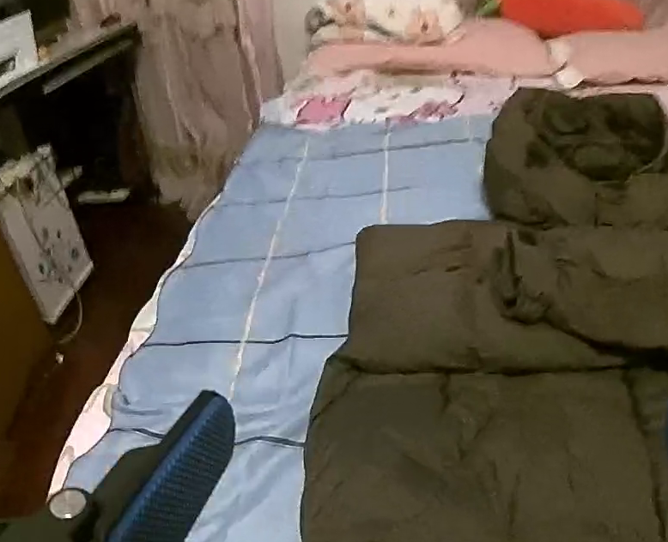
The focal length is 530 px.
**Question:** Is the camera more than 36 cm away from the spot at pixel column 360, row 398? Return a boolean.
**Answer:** true

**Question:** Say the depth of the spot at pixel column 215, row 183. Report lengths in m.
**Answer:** 1.954

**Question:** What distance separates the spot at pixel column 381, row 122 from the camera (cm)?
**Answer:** 108.4

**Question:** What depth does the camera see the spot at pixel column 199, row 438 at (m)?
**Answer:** 0.102

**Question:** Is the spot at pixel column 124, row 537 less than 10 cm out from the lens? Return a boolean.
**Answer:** true

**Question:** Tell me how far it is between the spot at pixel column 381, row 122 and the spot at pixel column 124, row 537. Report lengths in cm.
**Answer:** 108.0

